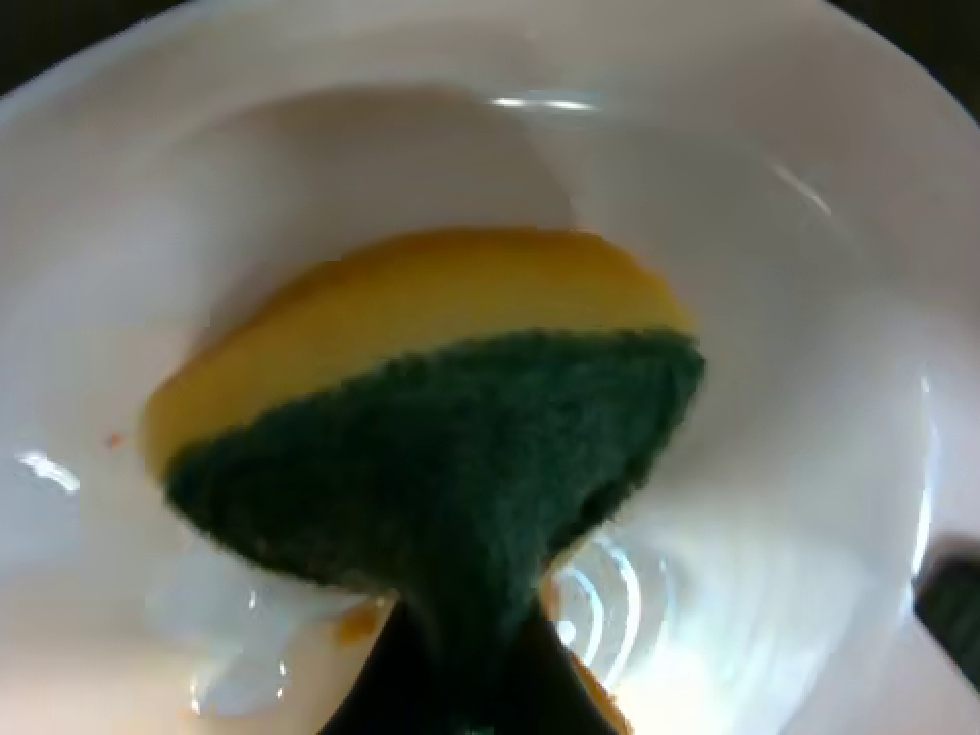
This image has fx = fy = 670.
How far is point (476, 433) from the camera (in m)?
0.076
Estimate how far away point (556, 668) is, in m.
0.065
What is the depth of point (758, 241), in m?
0.101
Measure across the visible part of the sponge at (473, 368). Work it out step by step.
True size ≈ 6.0 cm
Endpoints: (307, 578), (581, 233)
Size in pixels = √((581 − 307)² + (578 − 233)²) = 441 px
